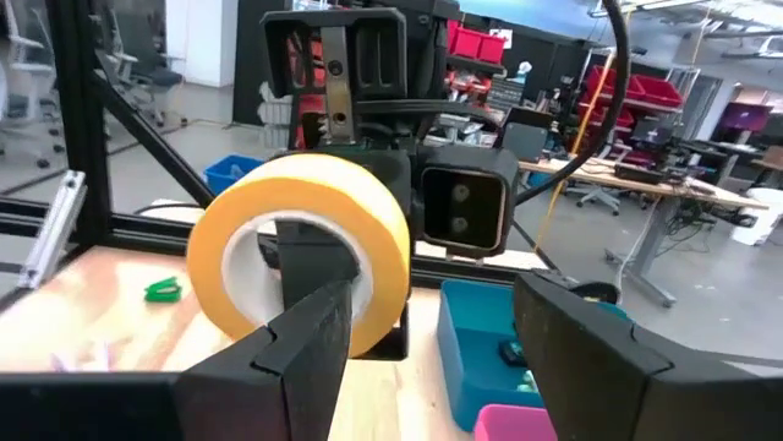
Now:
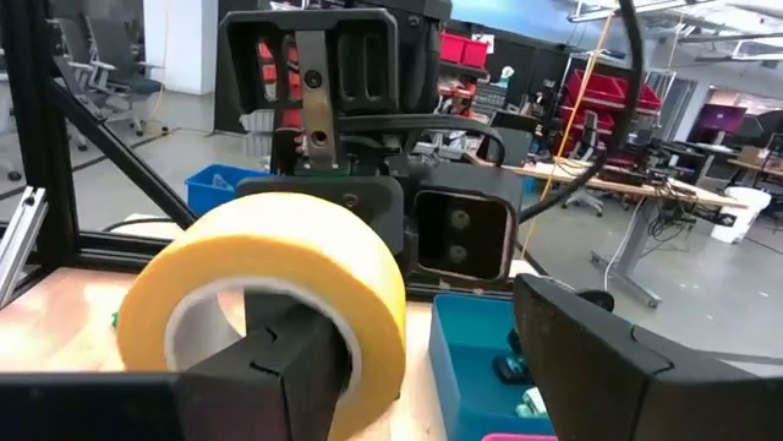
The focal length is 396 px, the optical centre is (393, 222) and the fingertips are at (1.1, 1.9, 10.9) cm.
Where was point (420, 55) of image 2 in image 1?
[429, 50]
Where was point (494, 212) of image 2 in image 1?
[492, 187]
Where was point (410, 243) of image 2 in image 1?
[417, 213]
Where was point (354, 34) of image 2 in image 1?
[369, 31]
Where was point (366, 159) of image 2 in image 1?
[379, 140]
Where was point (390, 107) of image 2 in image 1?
[400, 93]
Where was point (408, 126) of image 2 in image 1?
[416, 110]
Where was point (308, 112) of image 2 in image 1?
[331, 96]
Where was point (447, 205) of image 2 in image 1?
[450, 181]
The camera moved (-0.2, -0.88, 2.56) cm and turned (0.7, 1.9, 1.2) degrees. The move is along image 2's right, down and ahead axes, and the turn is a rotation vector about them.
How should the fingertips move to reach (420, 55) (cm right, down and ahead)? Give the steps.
Match in image 1: (429, 50)
Lens distortion: small
Corrected for the turn = (429, 50) rotated by (-0.7, -1.9, -1.2) degrees = (412, 56)
Shift in x = 412 - 420 = -8 px, too small to triangulate
Depth ≈ 20.1 cm
Right of the camera = (x - centre x) · depth / focal length = (420 - 393) · 20.1 / 396 = 1.4 cm
Down from the camera = (y - centre y) · depth / focal length = (55 - 222) · 20.1 / 396 = -8.5 cm
From the fingertips = (right, down, depth) - fingertips = (1.4, -8.5, 20.1) - (1.1, 1.9, 10.9) = (0.3, -10.4, 9.2) cm
Between the fingers? no
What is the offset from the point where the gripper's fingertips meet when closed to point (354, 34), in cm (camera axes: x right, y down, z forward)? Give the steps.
Match in image 1: (369, 31)
Lens distortion: small
Corrected for the turn = (369, 31) rotated by (-0.7, -1.9, -1.2) degrees = (352, 37)
Shift in y = 37 - 34 = 3 px, too small to triangulate
Depth ≈ 13.4 cm
Right of the camera = (x - centre x) · depth / focal length = (354 - 393) · 13.4 / 396 = -1.3 cm
Down from the camera = (y - centre y) · depth / focal length = (34 - 222) · 13.4 / 396 = -6.4 cm
From the fingertips = (right, down, depth) - fingertips = (-1.3, -6.4, 13.4) - (1.1, 1.9, 10.9) = (-2.4, -8.3, 2.5) cm
Between the fingers? no
